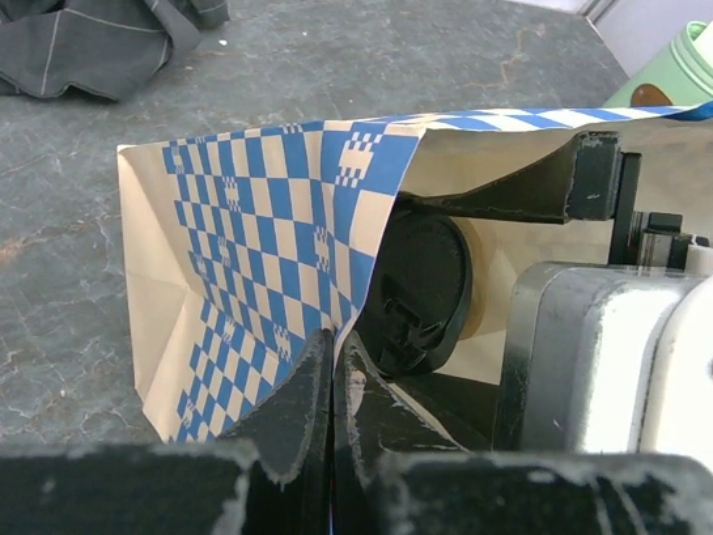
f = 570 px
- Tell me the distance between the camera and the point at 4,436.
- 312 mm.
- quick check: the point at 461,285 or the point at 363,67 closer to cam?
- The point at 461,285.
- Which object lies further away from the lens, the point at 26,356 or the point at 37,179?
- The point at 37,179.
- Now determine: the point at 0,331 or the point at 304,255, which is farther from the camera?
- The point at 0,331.
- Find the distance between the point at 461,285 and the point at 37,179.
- 316 mm.
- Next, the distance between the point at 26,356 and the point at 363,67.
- 438 mm.
